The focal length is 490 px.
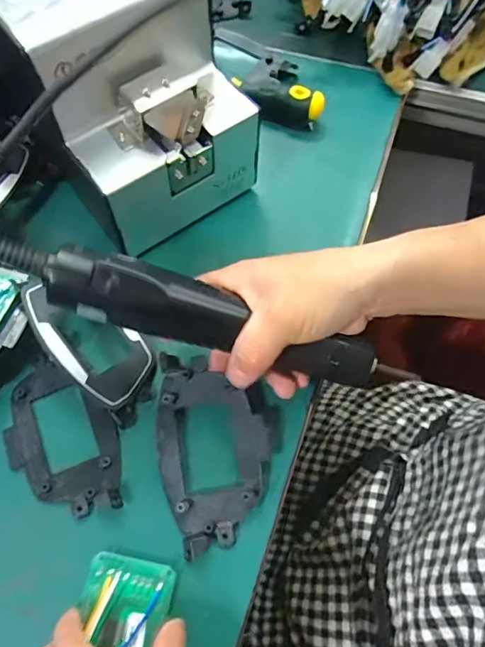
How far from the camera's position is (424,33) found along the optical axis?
44.4cm

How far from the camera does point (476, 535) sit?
0.270m

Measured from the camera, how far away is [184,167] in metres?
0.330

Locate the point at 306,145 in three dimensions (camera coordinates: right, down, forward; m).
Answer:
(0.054, -0.153, 0.429)

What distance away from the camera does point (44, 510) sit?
0.968ft

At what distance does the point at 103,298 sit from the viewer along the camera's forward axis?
0.258m

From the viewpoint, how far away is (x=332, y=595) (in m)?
0.413

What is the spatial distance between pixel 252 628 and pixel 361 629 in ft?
0.438

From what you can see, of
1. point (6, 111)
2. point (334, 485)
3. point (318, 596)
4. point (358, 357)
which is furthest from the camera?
point (334, 485)

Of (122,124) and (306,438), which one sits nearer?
(122,124)

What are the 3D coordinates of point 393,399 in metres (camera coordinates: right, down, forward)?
(0.160, 0.082, 0.533)

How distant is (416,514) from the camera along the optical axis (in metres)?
0.363

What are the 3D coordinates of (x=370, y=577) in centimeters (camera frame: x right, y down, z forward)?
(9.1, 18.2, 35.2)

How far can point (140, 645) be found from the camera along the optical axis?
261 millimetres

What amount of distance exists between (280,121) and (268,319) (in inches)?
9.63

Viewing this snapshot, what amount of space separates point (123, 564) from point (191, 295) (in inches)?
6.37

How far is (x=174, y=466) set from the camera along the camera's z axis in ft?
1.002

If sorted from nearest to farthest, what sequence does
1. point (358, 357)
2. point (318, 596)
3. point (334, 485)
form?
point (358, 357), point (318, 596), point (334, 485)

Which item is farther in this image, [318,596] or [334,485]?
[334,485]

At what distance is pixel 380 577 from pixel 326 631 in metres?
0.093

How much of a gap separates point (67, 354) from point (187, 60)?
0.726ft

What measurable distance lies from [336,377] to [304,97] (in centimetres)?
24.9

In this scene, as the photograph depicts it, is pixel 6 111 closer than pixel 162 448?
No
